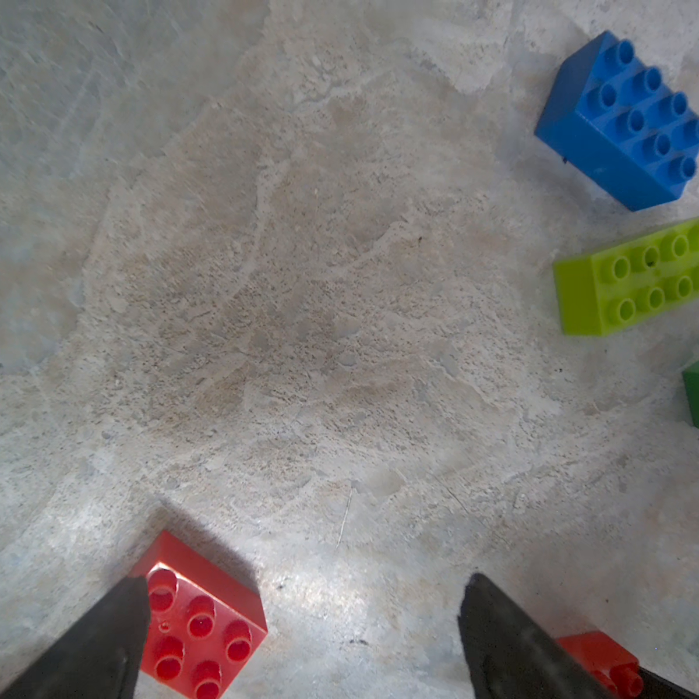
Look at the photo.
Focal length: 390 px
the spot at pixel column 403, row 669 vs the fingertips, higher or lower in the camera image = lower
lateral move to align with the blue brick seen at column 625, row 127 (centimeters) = right 12.0
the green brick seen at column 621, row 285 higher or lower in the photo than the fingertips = higher
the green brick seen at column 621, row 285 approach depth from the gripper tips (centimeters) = 9.1
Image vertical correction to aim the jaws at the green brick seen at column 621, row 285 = up
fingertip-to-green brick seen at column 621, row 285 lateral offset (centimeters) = right 12.7
